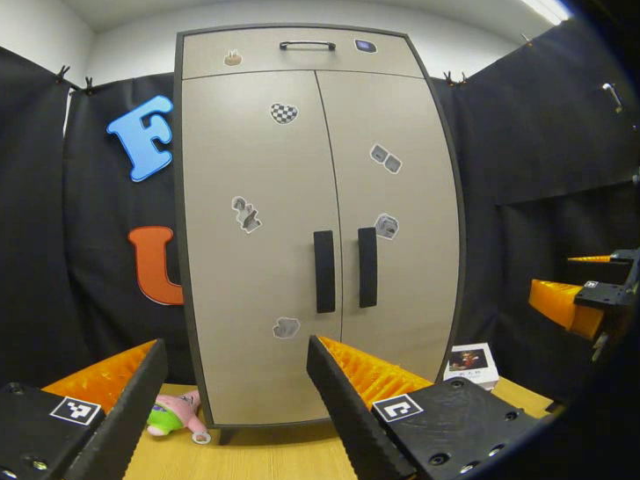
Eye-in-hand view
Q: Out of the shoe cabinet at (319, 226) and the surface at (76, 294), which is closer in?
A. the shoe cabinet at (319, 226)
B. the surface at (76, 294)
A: A.
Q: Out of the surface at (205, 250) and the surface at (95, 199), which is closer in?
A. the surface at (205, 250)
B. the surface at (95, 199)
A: A.
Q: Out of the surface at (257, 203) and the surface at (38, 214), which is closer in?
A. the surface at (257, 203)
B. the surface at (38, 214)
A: A.
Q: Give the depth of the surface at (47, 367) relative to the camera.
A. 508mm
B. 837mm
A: A.
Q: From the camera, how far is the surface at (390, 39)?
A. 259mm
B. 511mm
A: B.
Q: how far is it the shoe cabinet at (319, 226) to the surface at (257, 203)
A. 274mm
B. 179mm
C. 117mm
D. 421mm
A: C.
